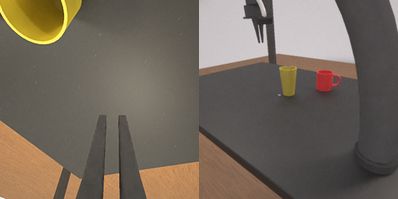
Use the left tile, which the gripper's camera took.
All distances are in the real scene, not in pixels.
[INFO] distance between the point at [1, 140] and the point at [56, 20]: 2.49 metres.
[INFO] distance camera to the cup at [39, 17]: 0.20 metres.
[INFO] Distance (the cup at [39, 17], the point at [164, 77]): 0.24 metres.
[INFO] the point at [23, 150] → the point at [149, 171] length: 2.01 metres.
[INFO] real distance the point at [72, 72] to the point at [53, 165]: 2.62 metres.
